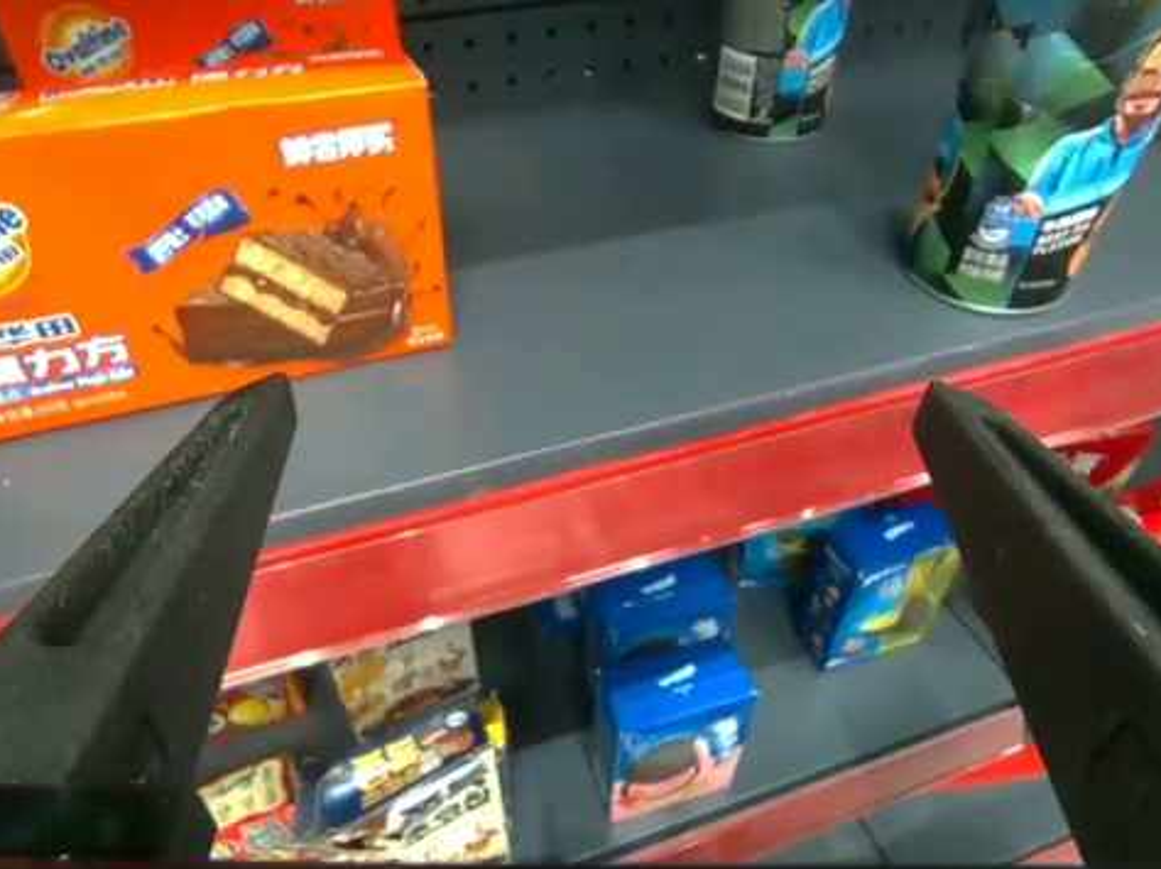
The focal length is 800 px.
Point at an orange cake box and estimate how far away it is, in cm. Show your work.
Location: (126, 246)
Opposite edges: (96, 89), (140, 409)
Apparent span = sqrt((140 - 96)^2 + (409 - 89)^2) = 323 px
True span: about 10.3 cm
Distance = focal length * true span / apparent span = 800 * 10.3 / 323 = 25.5 cm
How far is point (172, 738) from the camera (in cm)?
8.1
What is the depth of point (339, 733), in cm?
62.0
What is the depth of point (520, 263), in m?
0.36
